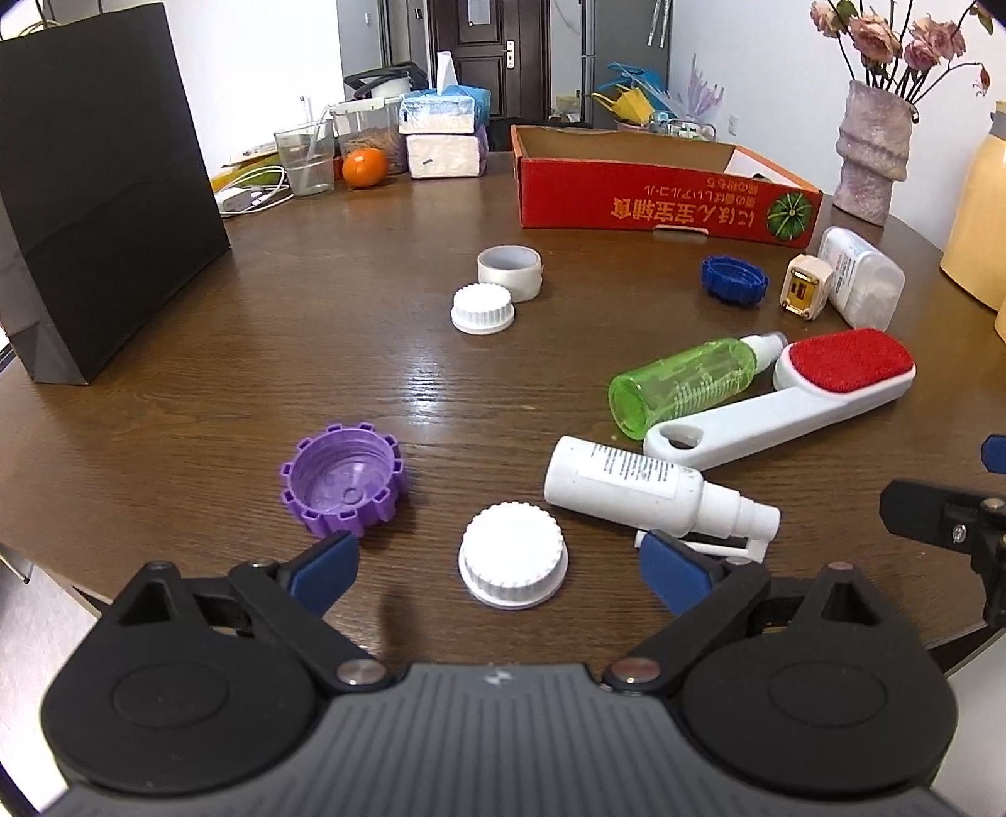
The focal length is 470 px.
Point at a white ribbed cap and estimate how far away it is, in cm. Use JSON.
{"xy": [513, 555], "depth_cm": 16.3}
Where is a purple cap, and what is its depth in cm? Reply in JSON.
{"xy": [343, 479], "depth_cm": 20.4}
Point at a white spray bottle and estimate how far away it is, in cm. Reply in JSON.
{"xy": [635, 486], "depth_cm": 17.1}
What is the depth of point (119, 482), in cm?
20.9
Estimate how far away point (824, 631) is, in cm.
5.9
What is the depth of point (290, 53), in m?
1.968
